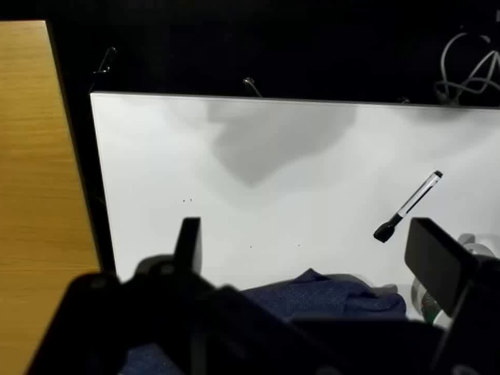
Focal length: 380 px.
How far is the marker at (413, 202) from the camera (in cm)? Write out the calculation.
True size ≈ 12.0 cm
Endpoints: (377, 239), (442, 173)
Size in the image = sqrt((442 - 377)^2 + (239 - 173)^2) = 93 px
Distance from the camera = focal length * true size / size in the image = 380 * 12.0 / 93 = 49.0 cm
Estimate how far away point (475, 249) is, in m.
0.522
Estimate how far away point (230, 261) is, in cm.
58.9
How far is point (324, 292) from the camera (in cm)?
55.4
